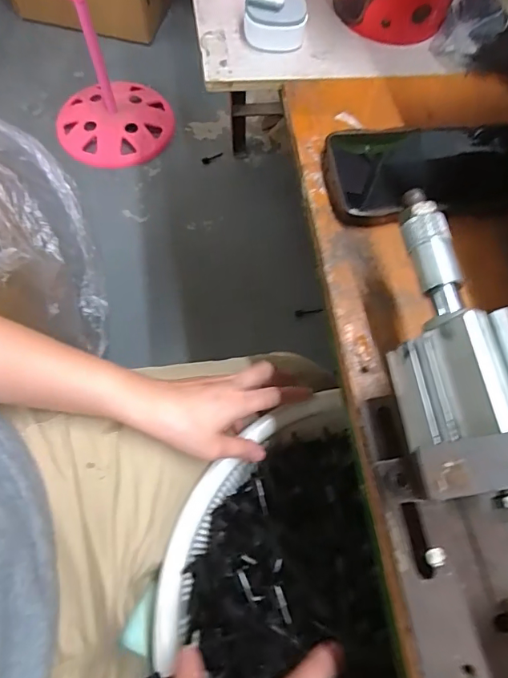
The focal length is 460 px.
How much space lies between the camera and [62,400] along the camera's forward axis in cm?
35.9

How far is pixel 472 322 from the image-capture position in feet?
0.636

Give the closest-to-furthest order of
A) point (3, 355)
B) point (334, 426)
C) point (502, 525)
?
point (502, 525) < point (3, 355) < point (334, 426)

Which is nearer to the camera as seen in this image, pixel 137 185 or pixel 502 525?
pixel 502 525

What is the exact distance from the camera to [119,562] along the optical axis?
1.216 feet

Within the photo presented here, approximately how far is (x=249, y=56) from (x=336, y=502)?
1.302ft

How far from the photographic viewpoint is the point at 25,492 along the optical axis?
33.1 centimetres

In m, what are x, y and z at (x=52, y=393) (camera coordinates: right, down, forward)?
(-0.144, 0.037, 0.353)

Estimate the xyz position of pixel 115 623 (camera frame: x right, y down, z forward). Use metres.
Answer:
(-0.096, 0.200, 0.360)

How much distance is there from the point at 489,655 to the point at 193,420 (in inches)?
9.50

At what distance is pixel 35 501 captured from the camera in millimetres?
331

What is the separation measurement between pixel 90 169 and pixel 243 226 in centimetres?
43.5

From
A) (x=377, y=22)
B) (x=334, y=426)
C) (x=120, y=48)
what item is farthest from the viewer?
(x=120, y=48)

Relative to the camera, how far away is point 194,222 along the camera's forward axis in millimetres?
1148

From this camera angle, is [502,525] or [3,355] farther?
[3,355]

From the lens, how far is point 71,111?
4.033 feet

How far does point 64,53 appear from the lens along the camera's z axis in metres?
1.345

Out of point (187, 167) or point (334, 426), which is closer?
point (334, 426)

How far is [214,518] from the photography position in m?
0.446

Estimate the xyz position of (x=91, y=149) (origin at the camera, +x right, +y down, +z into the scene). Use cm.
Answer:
(-42.2, -50.6, 121.1)

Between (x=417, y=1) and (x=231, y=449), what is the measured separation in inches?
16.12

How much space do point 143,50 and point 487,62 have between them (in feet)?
4.294

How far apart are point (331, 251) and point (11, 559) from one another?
0.869ft
